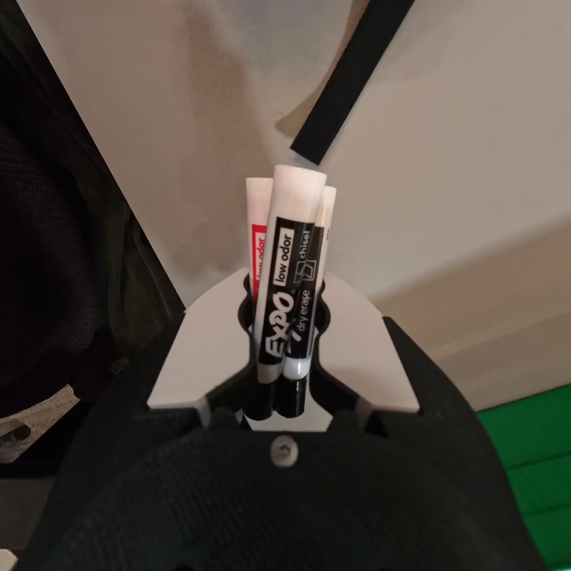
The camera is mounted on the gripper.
Question: What's the range from the camera to the point at (533, 300), in inches? Reply in plain English.
Answer: The depth of the point at (533, 300) is 7 in.

Question: What's the range from the camera to the point at (452, 112), in inches? Reply in plain English.
Answer: The depth of the point at (452, 112) is 6 in.

Question: What's the range from the camera to the point at (544, 351), in inches? Reply in plain English.
Answer: The depth of the point at (544, 351) is 8 in.

Question: What's the range from the camera to the point at (273, 47), in inches? Reply in plain English.
Answer: The depth of the point at (273, 47) is 6 in.

Question: What's the range from the camera to the point at (495, 431), in inches? Reply in plain English.
Answer: The depth of the point at (495, 431) is 8 in.

Question: What's the range from the camera to the point at (176, 51), in inches? Reply in plain English.
Answer: The depth of the point at (176, 51) is 6 in.

Question: Roughly how far is the point at (495, 431) from the point at (273, 47) in the actual scene, in inches? Reply in plain English.
Answer: The vector from the point at (495, 431) to the point at (273, 47) has a length of 13 in.

Question: What's the distance from my viewpoint to the point at (282, 161), in inches? Reply in plain English.
Answer: In camera coordinates, the point at (282, 161) has a depth of 7 in.

